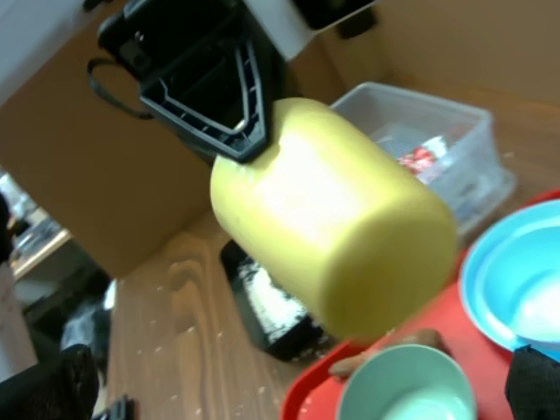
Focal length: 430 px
Would you say the surface at (x=548, y=254) sits under 0.7 m away from the camera?
Answer:
yes
Depth ordering question: the surface at (x=42, y=206) in front of the surface at (x=444, y=124) relative to the camera?
Answer:
no
As seen in the photo, which lies farther from the camera: the surface at (x=380, y=0) or the surface at (x=179, y=240)?
Answer:
the surface at (x=179, y=240)
farther from camera: the surface at (x=394, y=308) or the surface at (x=140, y=135)?
Answer:
the surface at (x=140, y=135)
